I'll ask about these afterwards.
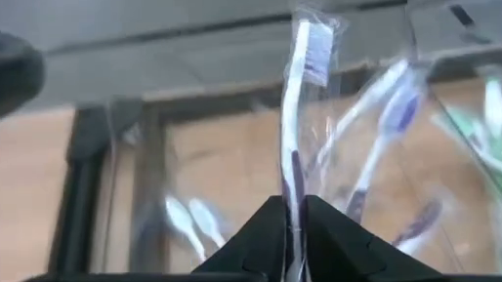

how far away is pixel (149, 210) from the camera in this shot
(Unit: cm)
~24.7 centimetres
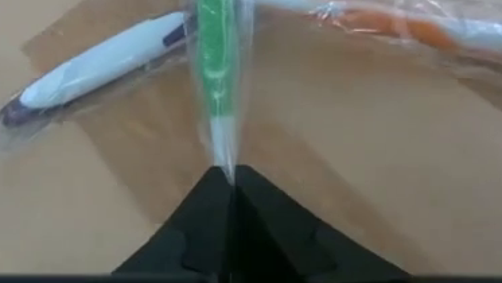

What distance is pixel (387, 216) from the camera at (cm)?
~11.5 centimetres
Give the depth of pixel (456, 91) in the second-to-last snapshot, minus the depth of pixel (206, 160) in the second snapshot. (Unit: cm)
17.4 centimetres
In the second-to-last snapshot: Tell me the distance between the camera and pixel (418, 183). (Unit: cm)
~25.5 centimetres
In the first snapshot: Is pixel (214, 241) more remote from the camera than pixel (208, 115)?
No
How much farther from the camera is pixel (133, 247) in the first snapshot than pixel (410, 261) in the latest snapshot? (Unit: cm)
11.8 centimetres
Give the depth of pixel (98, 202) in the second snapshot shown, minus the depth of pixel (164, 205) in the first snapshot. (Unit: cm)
-12.8 centimetres
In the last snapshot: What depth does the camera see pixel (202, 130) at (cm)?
~12.9 centimetres
